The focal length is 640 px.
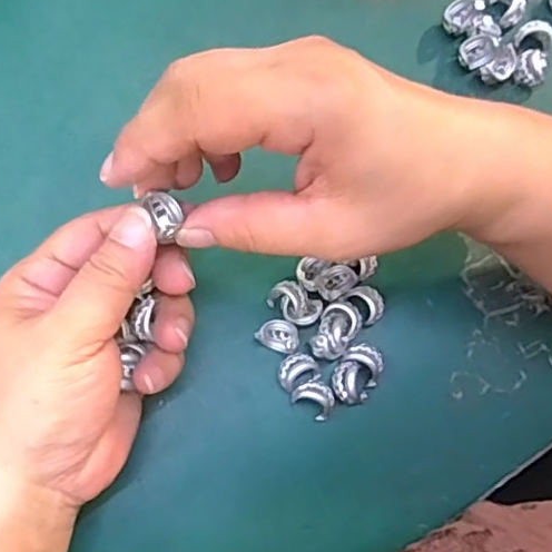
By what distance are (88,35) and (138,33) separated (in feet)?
0.083

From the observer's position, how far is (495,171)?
214 millimetres

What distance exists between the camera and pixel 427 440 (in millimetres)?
287

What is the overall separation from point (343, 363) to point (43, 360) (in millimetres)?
134

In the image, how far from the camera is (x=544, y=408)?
0.967 ft

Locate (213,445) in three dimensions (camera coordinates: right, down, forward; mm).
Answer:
(-29, 75, 278)

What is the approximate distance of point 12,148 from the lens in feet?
0.988

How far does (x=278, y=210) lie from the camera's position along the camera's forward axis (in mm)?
215

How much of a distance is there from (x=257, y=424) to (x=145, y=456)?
0.051 m

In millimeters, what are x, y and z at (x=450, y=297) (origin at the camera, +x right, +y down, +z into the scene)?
(77, 10, 304)

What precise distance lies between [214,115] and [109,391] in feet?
0.321

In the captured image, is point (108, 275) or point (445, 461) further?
point (445, 461)

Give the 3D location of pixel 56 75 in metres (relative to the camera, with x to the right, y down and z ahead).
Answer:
(-0.110, -0.100, 0.311)

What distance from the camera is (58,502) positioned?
215 millimetres

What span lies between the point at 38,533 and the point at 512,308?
0.726 feet

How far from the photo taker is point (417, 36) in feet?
1.082

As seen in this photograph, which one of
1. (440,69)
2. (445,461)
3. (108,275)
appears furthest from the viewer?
(440,69)

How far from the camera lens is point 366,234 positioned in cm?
21.1

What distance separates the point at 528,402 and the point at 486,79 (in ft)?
0.497

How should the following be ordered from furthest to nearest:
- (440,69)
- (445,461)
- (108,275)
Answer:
(440,69), (445,461), (108,275)

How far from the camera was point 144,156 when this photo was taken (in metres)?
0.195

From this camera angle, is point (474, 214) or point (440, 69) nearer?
point (474, 214)
